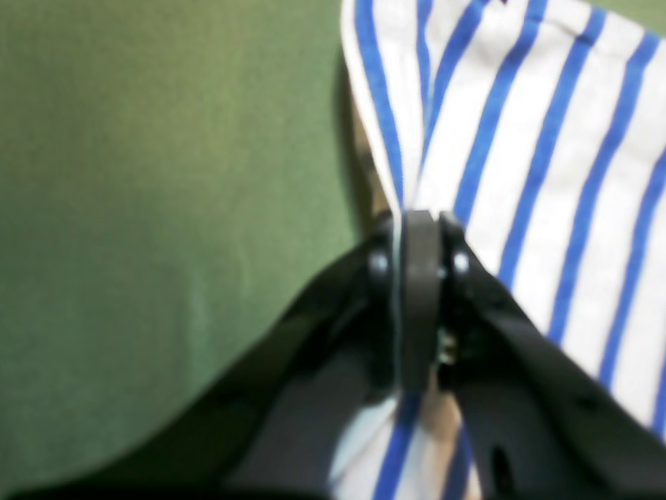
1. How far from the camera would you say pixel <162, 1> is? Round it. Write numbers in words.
Six inches.
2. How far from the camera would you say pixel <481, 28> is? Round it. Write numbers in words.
Five inches.
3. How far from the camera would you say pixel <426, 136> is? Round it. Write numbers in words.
Five inches.
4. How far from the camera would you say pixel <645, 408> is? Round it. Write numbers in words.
Four inches.
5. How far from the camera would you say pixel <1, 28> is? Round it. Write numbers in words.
Six inches.
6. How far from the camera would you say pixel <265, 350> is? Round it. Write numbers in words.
Three inches.
